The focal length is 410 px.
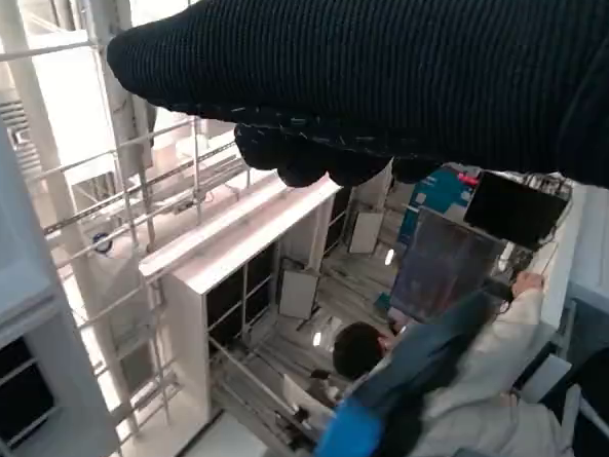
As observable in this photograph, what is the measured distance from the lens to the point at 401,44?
0.059 meters

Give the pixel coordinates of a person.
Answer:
(426, 391)

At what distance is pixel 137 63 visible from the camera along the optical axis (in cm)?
7.9

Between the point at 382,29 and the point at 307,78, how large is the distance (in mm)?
14

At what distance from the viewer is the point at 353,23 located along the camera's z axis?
6.2 cm

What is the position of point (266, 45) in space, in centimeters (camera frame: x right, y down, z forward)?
(-0.6, -3.0, 6.7)

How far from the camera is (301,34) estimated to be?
64 millimetres

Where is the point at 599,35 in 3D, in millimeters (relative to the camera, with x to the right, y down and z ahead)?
(35, -23, 49)

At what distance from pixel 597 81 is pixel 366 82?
0.030m

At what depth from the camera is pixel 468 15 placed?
0.182 feet

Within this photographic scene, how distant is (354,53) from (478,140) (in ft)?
0.074

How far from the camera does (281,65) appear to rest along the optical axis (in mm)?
67

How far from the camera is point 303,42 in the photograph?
2.53 inches

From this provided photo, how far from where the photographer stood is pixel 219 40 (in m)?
0.071
